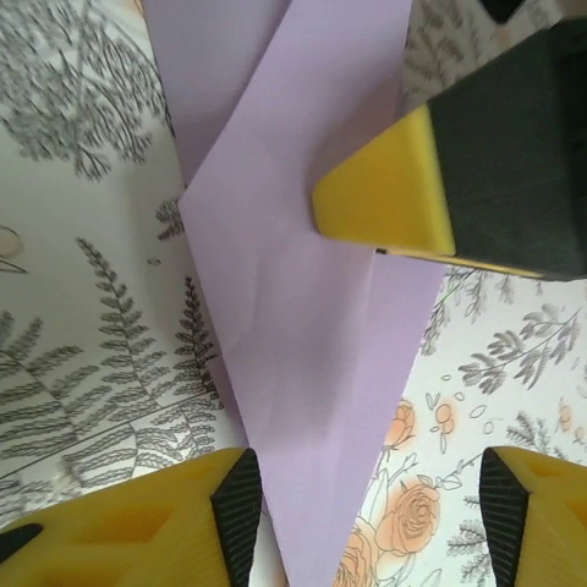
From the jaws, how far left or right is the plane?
23 mm left, more or less.
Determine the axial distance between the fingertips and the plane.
Looks like 65 mm.
